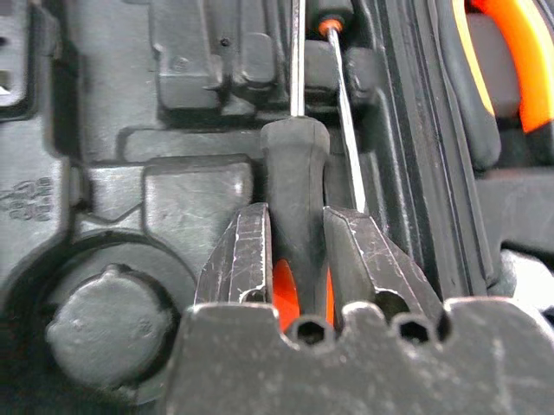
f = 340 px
1. What is the depth value of the rubbery black-and-orange screwdriver handle located at (295,172)? Answer in centimeters. Digits only.
10.4
2. I'm wondering how far the rubbery black-and-orange screwdriver handle located at (295,172) is from point (486,89). Answer in centimeters. Digits only.
9.3
3. depth from camera for point (271,26)
Answer in centimeters. Digits only.
13.0
4. Is the distance from the camera to point (295,258) greater than the distance to point (268,283)? (yes/no)
yes
5. Estimate the true distance between point (154,156) and point (271,26). Answer in centimeters. Digits only.
6.6
